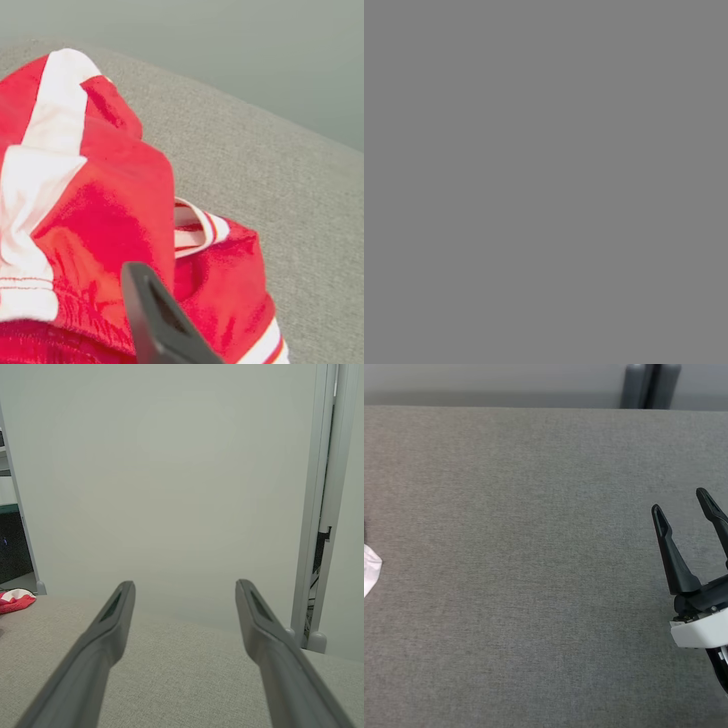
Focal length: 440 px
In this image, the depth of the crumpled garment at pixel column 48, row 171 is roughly 17cm.
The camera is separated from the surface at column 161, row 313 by 9cm.
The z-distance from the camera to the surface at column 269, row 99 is 69cm.
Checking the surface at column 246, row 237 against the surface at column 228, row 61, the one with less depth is the surface at column 246, row 237.
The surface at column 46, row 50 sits 37cm from the camera.
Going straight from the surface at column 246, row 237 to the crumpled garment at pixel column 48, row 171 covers 11cm.
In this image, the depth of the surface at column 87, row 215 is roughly 18cm.
